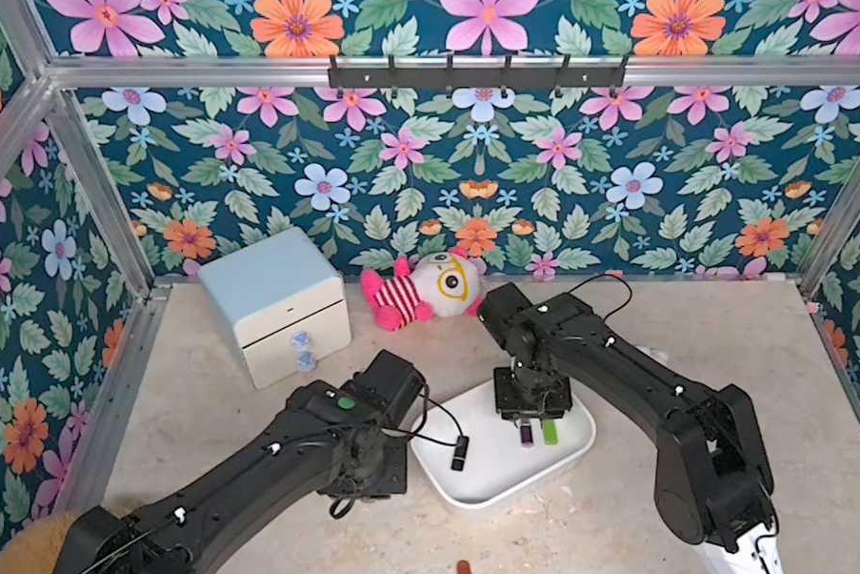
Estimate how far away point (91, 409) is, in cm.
111.4
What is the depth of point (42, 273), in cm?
99.8
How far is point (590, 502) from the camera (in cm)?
96.7
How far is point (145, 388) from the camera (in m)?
1.091
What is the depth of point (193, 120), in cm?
103.0
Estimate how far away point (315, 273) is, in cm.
102.5
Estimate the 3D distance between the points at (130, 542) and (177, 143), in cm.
75.2
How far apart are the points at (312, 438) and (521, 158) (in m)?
0.669
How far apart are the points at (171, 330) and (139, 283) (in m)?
0.143
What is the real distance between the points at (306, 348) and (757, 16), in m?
0.769
